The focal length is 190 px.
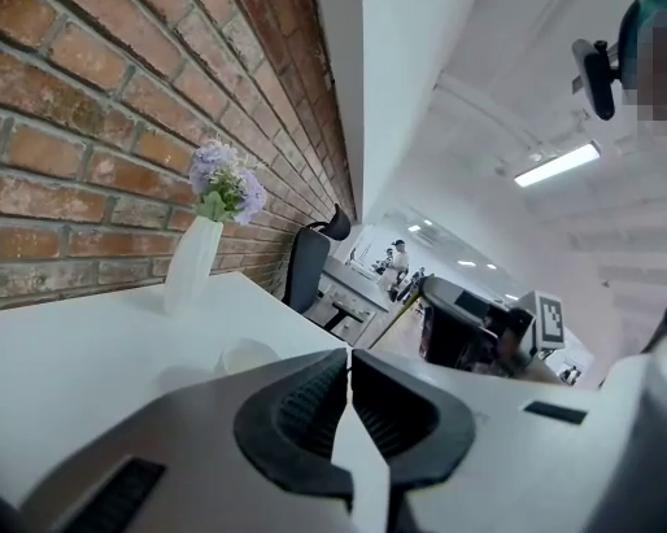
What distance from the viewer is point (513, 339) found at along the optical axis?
154mm

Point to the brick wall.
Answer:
(90, 130)

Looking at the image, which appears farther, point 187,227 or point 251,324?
point 251,324

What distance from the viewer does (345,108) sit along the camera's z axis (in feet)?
1.767

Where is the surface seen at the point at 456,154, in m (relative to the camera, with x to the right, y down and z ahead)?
(1.909, -1.744, 2.457)

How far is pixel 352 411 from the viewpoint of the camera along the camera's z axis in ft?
1.289

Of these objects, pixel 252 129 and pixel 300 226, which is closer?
pixel 252 129

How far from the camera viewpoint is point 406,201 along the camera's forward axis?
3.011 metres

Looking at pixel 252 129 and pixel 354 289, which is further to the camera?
pixel 354 289

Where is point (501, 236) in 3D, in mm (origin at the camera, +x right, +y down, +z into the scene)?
(2885, -480, 2680)

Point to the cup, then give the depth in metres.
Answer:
[251, 354], 0.301 metres

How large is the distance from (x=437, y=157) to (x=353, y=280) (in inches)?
100.93

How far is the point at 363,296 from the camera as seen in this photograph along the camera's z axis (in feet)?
5.184

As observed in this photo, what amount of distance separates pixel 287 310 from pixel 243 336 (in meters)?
0.237

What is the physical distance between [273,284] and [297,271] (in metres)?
0.342

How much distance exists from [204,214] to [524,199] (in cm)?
417.8

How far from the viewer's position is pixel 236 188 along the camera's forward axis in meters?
0.274

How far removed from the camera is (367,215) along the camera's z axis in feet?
10.376

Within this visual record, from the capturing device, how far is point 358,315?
1350 millimetres
